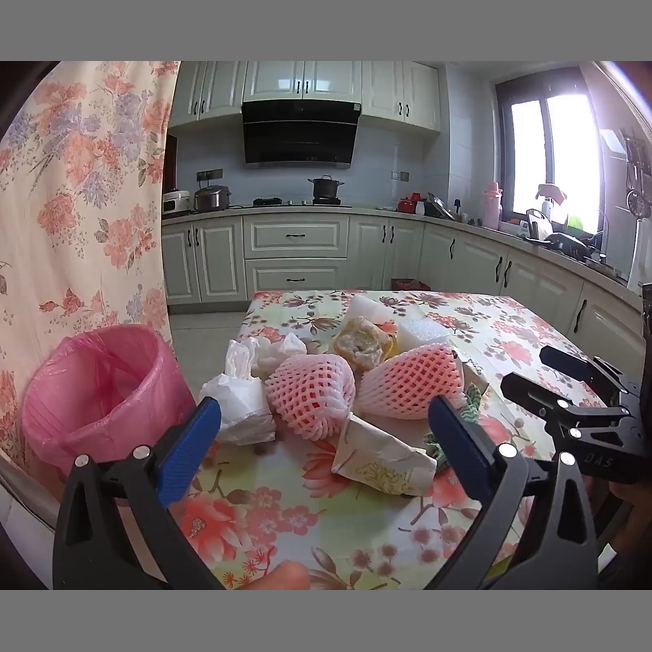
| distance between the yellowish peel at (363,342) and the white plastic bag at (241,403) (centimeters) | 16.6 |
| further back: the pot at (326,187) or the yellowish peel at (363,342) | pot |
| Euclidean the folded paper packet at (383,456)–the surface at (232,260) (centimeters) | 175.7 |
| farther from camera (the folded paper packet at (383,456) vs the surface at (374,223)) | surface at (374,223) |
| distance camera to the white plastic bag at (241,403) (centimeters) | 21.2 |
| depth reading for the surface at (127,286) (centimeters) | 44.2 |
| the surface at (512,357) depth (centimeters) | 37.2 |
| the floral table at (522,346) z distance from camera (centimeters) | 40.8 |
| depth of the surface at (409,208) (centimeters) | 172.9 |
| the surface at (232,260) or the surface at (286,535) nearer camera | surface at (286,535) |
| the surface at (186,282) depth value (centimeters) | 170.6 |
